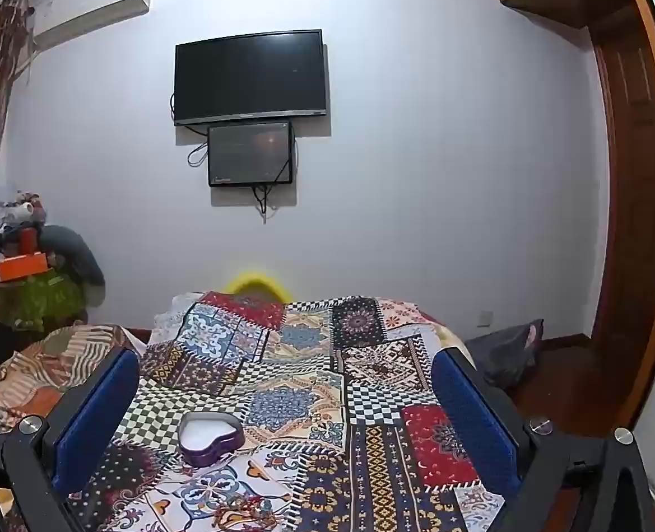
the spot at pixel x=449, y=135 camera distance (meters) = 1.565
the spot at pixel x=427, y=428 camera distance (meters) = 0.485
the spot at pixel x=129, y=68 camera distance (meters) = 1.425
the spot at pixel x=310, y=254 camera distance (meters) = 1.681
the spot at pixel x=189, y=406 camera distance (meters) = 0.564
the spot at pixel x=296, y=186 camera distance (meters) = 1.606
